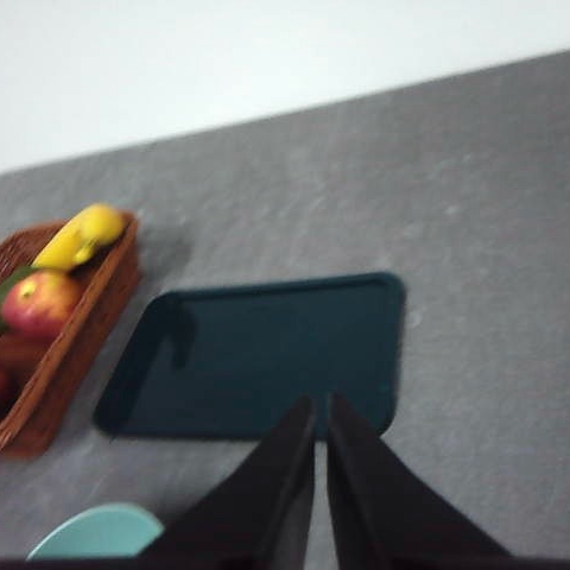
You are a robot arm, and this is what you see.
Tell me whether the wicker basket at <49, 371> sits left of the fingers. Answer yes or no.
yes
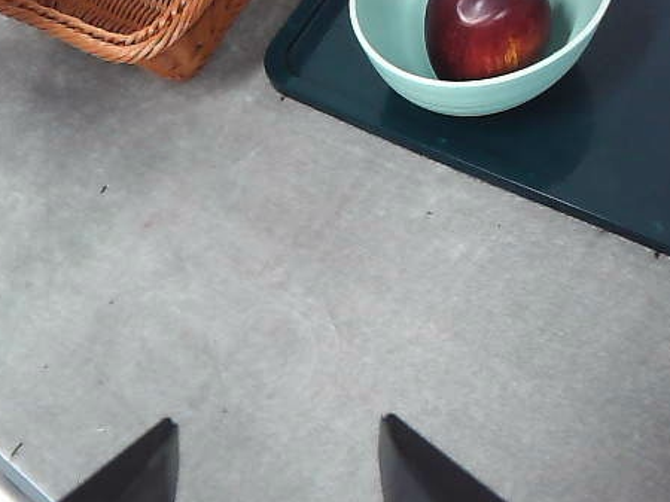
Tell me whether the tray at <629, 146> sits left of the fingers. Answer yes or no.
no
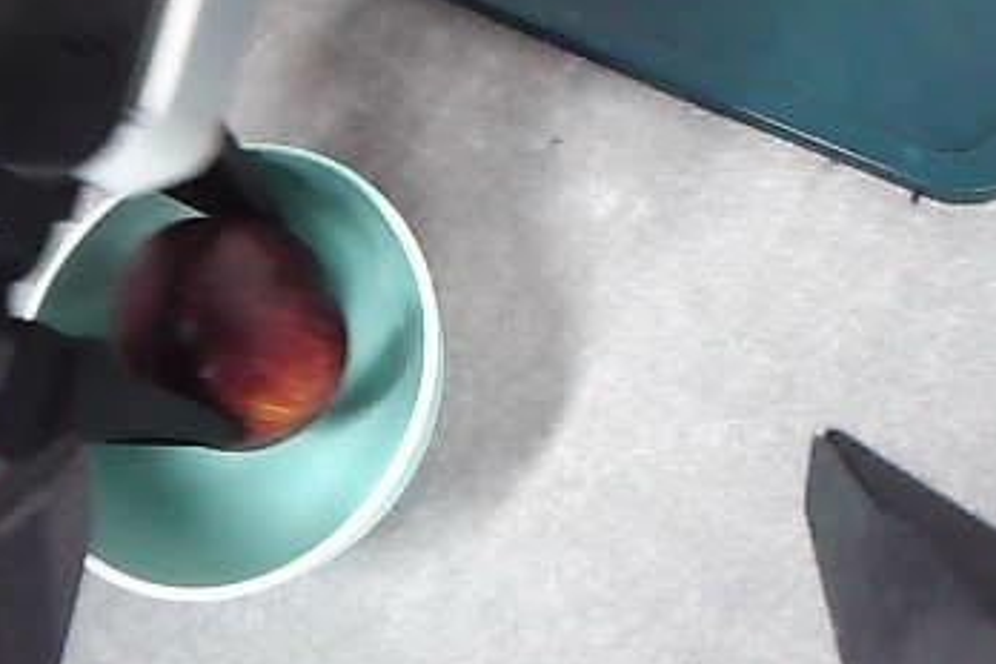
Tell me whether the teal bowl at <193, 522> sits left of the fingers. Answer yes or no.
yes
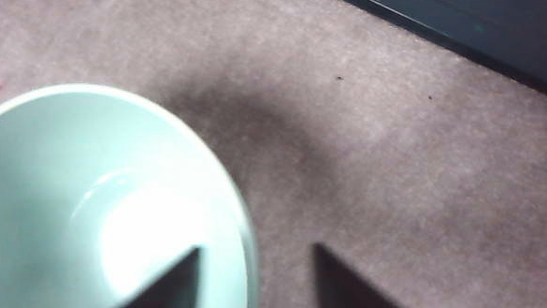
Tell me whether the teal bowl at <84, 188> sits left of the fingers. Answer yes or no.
yes
